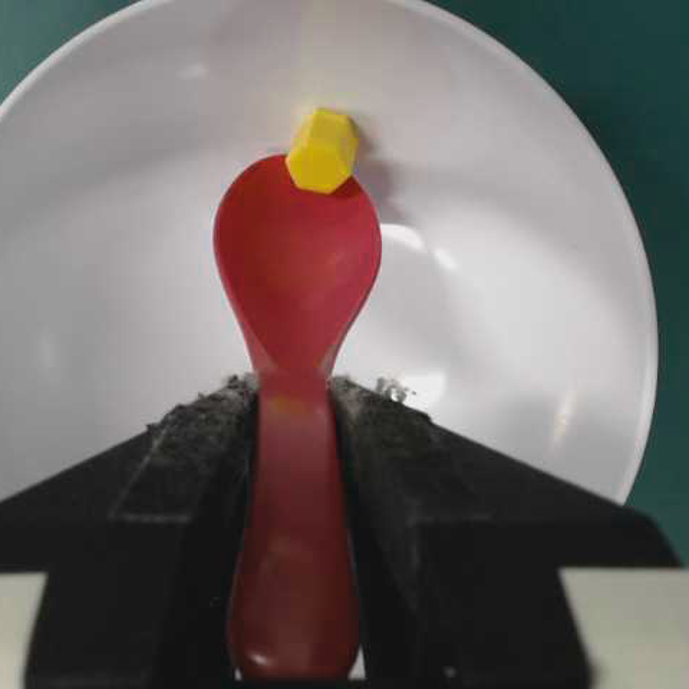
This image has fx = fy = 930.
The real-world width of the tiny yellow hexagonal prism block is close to 14 mm.
